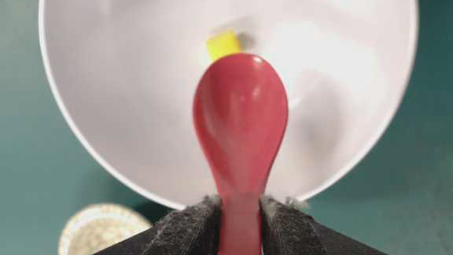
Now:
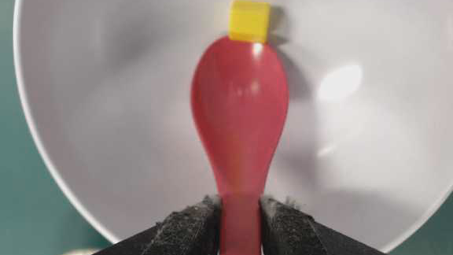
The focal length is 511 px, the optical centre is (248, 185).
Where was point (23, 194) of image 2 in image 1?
[51, 156]
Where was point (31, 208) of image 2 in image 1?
[58, 167]
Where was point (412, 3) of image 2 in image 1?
out of view
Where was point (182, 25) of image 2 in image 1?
out of view
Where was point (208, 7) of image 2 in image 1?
out of view
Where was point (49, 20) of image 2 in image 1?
out of view
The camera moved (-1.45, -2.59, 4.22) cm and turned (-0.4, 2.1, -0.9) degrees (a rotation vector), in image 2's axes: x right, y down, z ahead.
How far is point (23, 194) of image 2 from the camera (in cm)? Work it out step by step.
In image 1: (51, 156)
Lens distortion: small
Corrected for the turn = (51, 156) rotated by (0.4, -2.1, 0.9) degrees = (30, 149)
Parallax in y = 149 - 194 = -45 px
Pixels from centre = 149 - 185 = -36 px
Depth = (focal length × move down - pixels from centre × move ahead) / parallax = (511 × (-2.59) - (-36) × 4.22) / (-45) = (-1323.49 - (-151.92)) / (-45) = -1171.57 / (-45) = 26.0 cm
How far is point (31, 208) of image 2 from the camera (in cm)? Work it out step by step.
In image 1: (58, 167)
Lens distortion: small
Corrected for the turn = (58, 167) rotated by (0.4, -2.1, 0.9) degrees = (37, 160)
Parallax in y = 160 - 208 = -48 px
Pixels from centre = 160 - 185 = -25 px
Depth = (focal length × move down - pixels from centre × move ahead) / parallax = (511 × (-2.59) - (-25) × 4.22) / (-48) = (-1323.49 - (-105.5)) / (-48) = -1217.99 / (-48) = 25.4 cm
